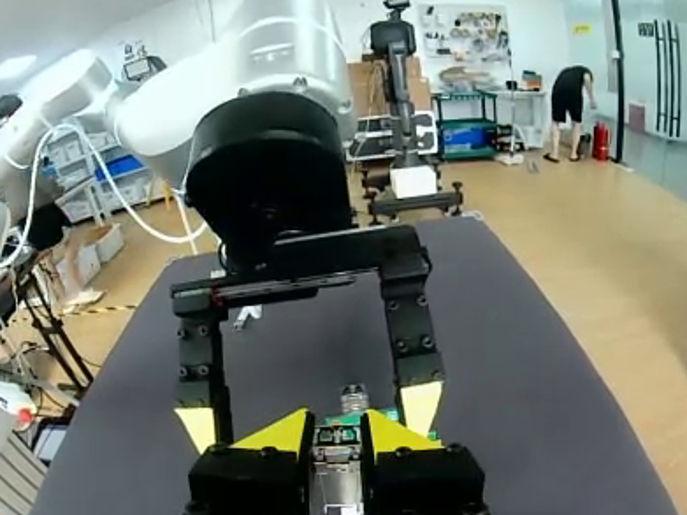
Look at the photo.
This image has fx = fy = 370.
Question: Let me know the depth of the module @ 334,464. Tell me briefly.
Answer: It's roughly 4.6 inches from the lens.

Question: Looking at this photo, what's the depth of the spot at pixel 151,385? Tell me briefly.
Answer: 17.3 inches, roughly.

Question: Looking at this photo, what's the depth of the spot at pixel 146,43? Tell me briefly.
Answer: Around 128.5 inches.

Question: Is it the case that the spot at pixel 115,220 is closer to the camera than the spot at pixel 510,178?
Answer: no

Question: What is the depth value of the spot at pixel 206,385? Tell me briefly.
Answer: I'd estimate 6.0 inches.

